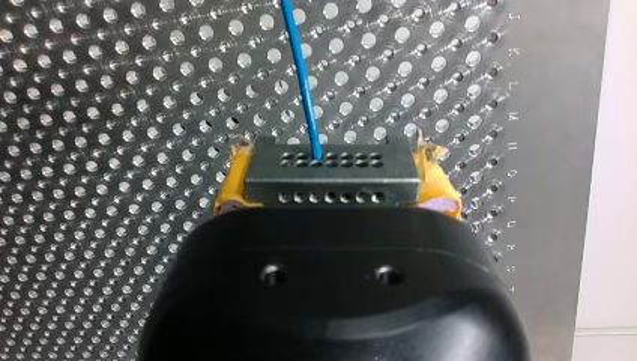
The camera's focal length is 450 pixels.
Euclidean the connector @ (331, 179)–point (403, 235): 31 millimeters
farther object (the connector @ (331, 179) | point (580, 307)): Point (580, 307)
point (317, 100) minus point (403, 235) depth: 213 millimeters
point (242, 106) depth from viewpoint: 309 millimeters
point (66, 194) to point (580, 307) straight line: 450 millimeters
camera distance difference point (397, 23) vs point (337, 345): 202 millimeters
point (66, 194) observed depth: 363 millimeters
